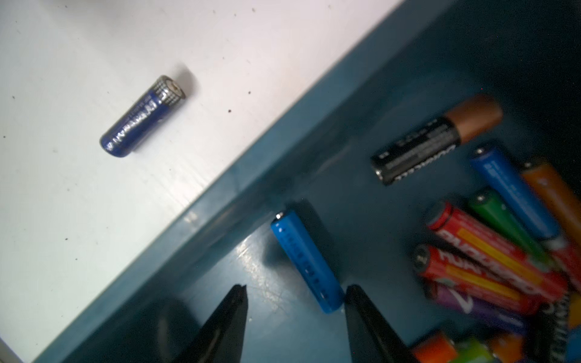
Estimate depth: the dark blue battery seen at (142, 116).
Approximately 9.9 centimeters
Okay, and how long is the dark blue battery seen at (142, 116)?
Approximately 4.8 centimeters
